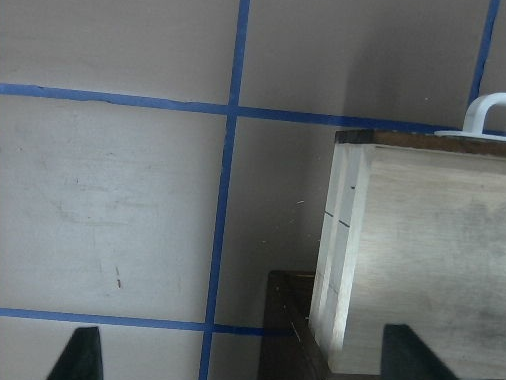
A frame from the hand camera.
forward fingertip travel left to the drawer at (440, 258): 21.5 centimetres
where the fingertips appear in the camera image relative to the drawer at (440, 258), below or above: Below
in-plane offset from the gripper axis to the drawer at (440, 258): Right: 17.0 centimetres / down: 4.0 centimetres
